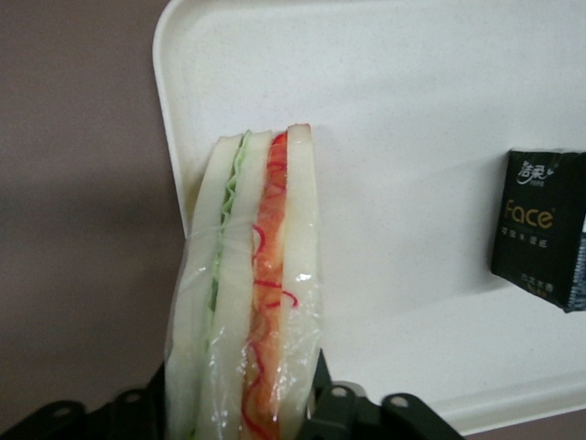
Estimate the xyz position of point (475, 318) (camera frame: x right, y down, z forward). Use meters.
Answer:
(0.117, 0.061, 0.229)

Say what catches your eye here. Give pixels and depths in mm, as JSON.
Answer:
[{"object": "small black packet", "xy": [542, 230], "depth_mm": 184}]

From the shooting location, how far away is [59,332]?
0.19m

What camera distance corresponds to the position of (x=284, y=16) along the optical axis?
0.582ft

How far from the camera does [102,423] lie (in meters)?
0.10

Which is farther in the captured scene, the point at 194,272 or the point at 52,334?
the point at 52,334

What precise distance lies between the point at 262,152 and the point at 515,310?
0.655 ft

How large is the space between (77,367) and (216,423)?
0.15 m

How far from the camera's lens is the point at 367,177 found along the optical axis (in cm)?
20.0

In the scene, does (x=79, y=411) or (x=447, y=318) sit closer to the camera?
(x=79, y=411)

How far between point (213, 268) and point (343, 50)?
0.14 m

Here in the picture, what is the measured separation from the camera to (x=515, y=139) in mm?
209

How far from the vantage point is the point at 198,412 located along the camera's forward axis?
0.316 feet

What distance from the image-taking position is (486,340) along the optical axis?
234mm

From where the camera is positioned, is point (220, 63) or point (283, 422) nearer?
point (283, 422)

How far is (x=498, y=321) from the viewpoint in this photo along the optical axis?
23.3 cm

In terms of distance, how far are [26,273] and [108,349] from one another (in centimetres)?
5.9

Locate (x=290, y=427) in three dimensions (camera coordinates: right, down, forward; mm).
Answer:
(-1, 54, 94)
